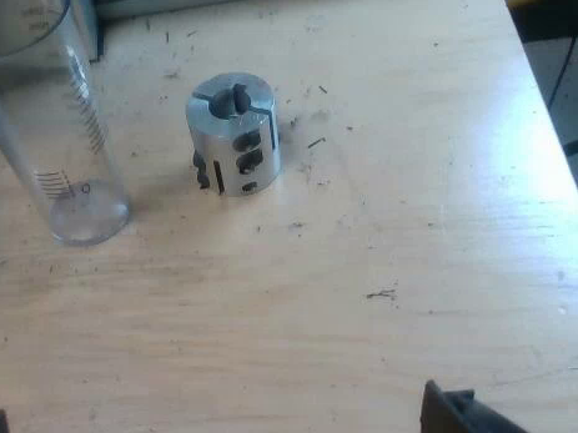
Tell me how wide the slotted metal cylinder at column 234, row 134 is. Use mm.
Approximately 38mm.
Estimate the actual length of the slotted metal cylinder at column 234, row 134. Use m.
Approximately 0.055m.
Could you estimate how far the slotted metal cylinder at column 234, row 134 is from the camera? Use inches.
Approximately 13.0in.
